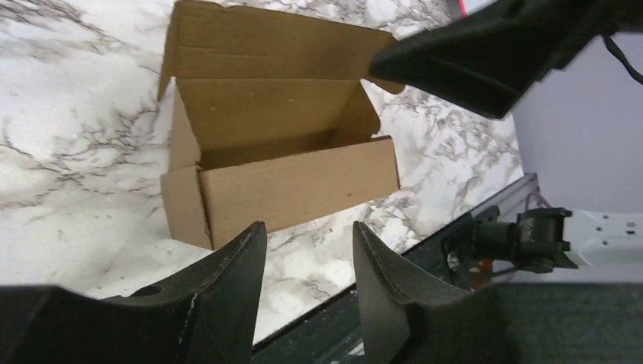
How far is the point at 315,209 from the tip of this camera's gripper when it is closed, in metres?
0.091

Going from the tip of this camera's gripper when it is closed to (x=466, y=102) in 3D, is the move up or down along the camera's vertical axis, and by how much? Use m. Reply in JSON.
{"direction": "up", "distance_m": 0.065}

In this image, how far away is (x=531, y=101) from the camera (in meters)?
0.709

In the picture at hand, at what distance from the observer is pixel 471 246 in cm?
54.2

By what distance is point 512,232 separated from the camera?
19.80 inches

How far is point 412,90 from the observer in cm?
48.5

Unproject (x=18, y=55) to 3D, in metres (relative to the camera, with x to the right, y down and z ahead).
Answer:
(-0.200, -0.085, 0.213)

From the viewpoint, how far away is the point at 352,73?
0.287 meters

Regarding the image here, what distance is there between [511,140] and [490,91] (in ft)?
1.995

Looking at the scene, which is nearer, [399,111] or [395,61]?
[395,61]

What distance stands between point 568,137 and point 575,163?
57 mm

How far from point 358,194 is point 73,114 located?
0.709 feet

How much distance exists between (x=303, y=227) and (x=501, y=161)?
0.501 meters

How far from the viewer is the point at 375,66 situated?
18.7 cm

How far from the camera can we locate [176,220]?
0.783 ft

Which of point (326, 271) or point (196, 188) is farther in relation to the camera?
point (326, 271)

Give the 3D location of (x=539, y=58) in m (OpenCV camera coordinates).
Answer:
(0.099, -0.059, 0.149)

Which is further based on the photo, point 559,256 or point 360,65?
point 559,256

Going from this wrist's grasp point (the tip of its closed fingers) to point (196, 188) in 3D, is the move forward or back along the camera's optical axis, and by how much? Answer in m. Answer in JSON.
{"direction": "forward", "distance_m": 0.042}

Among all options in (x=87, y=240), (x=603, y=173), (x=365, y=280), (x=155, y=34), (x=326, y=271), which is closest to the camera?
(x=365, y=280)

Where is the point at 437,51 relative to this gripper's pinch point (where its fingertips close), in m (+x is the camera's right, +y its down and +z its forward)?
(0.064, -0.087, 0.017)

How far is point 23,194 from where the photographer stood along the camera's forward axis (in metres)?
0.210

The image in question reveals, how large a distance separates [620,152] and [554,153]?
0.352ft

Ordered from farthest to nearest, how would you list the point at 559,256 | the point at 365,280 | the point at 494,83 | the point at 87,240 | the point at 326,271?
the point at 559,256 → the point at 326,271 → the point at 87,240 → the point at 494,83 → the point at 365,280

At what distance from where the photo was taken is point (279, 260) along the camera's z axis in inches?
12.79

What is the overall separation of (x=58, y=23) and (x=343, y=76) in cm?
21.1

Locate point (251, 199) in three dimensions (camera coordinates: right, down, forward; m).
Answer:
(-0.046, 0.009, 0.206)
